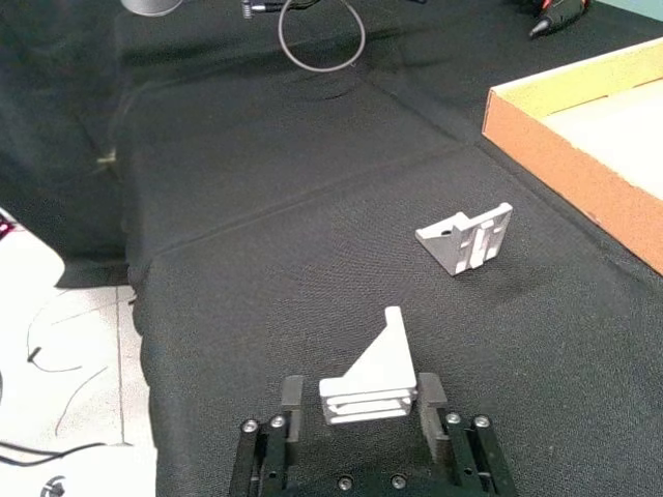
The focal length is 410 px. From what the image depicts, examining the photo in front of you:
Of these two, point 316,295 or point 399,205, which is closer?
point 316,295

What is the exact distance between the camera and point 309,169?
0.33m

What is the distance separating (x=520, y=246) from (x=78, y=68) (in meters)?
0.92

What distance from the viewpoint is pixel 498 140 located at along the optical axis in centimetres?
32.4

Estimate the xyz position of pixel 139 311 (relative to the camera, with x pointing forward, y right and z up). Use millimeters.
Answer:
(260, -122, -40)

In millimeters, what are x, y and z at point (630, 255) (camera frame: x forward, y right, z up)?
(244, 181, -4)

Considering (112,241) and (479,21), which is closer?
(479,21)

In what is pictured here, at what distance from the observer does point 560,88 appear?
0.34 metres

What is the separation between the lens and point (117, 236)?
3.718 feet

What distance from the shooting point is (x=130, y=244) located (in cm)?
30.5

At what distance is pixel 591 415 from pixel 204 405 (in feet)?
0.60

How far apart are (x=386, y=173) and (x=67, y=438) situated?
101.9 centimetres

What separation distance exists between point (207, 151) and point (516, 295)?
27.2 cm

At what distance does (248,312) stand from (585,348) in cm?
18.3

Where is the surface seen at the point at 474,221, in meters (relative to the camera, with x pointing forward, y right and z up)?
(0.216, 0.077, 0.015)

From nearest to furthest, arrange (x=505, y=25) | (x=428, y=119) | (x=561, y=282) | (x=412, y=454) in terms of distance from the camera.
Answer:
(x=412, y=454)
(x=561, y=282)
(x=428, y=119)
(x=505, y=25)

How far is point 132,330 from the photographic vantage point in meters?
1.10

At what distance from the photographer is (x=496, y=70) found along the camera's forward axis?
416 mm

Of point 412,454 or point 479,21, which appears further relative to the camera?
point 479,21

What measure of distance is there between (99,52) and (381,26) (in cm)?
59.8

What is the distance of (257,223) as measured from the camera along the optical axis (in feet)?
0.95

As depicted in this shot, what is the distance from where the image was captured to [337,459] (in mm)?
182

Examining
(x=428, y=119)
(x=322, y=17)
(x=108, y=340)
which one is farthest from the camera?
(x=108, y=340)
